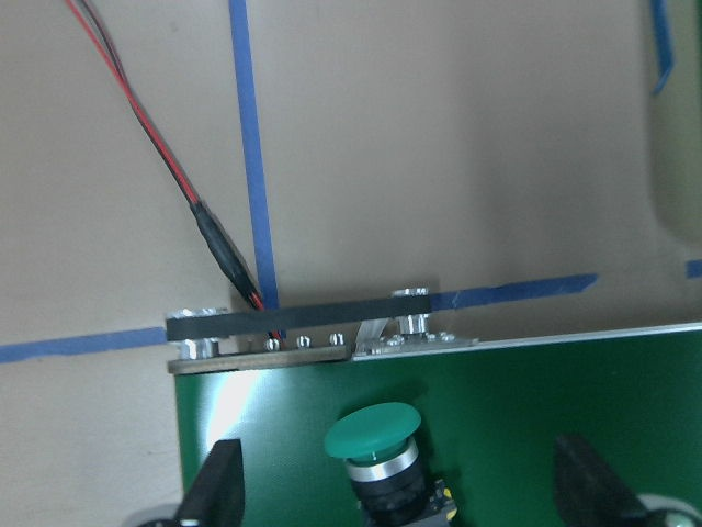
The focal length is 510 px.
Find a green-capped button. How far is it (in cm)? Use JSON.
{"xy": [371, 434], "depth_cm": 21.0}
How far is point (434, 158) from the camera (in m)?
0.294
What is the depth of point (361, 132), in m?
0.295
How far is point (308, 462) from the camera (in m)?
0.215
